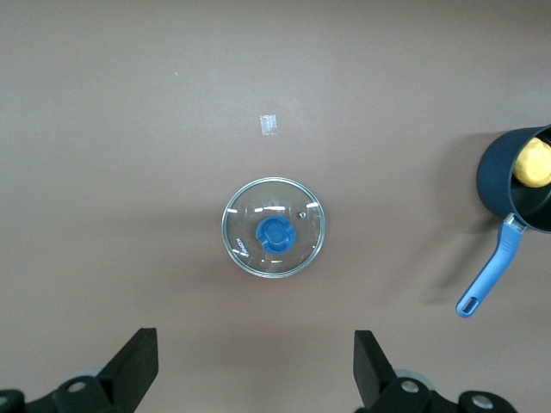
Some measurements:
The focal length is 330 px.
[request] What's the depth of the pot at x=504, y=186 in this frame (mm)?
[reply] It's 502 millimetres away.
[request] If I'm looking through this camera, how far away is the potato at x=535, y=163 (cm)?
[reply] About 52.5 centimetres from the camera.
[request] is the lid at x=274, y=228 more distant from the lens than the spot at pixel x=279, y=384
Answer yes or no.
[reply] No.
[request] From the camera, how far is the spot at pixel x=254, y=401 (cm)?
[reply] About 61.8 centimetres from the camera.
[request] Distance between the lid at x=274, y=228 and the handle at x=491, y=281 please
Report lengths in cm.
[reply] Somewhere around 34.2 centimetres.
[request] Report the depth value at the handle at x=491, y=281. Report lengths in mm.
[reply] Maybe 506 millimetres.
